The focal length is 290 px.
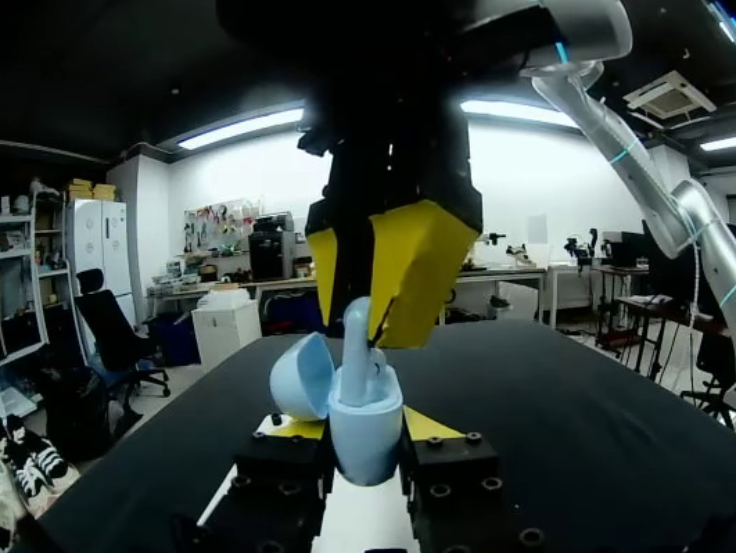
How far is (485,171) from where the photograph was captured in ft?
9.58

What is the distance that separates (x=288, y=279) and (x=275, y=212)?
3.082 ft

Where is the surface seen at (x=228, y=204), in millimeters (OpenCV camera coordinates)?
(-1661, -884, 3141)

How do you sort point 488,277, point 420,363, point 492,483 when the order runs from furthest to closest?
point 488,277, point 420,363, point 492,483

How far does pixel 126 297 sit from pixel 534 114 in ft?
16.96

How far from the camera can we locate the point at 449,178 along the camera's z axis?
0.07m

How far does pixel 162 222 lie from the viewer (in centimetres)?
311.4

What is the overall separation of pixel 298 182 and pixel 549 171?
9.650 feet

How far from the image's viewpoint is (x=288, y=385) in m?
0.09

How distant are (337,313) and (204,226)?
3.75 metres

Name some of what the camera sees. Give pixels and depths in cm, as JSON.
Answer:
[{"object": "light blue earbud", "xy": [356, 344], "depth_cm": 8.0}]

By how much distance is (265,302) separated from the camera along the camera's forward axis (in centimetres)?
280.0

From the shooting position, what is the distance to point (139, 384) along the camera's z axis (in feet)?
6.16

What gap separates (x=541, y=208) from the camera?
287.0 cm

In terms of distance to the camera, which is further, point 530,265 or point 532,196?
point 532,196

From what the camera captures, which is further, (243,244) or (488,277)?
(243,244)

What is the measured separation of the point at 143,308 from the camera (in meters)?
2.67

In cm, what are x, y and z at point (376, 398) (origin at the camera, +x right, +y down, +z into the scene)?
(0.3, 3.8, 8.5)
